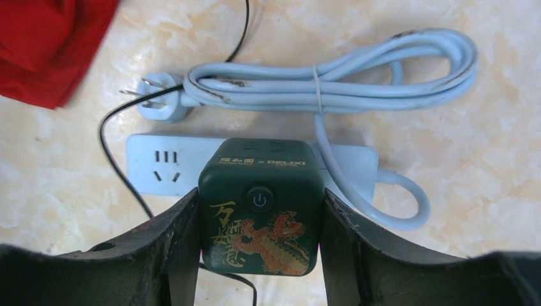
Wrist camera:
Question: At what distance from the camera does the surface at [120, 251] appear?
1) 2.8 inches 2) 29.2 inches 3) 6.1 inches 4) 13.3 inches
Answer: 1

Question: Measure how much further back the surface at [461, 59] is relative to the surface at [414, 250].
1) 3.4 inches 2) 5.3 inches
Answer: 1

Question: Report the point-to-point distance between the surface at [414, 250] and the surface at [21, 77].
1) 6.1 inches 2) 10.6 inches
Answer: 2

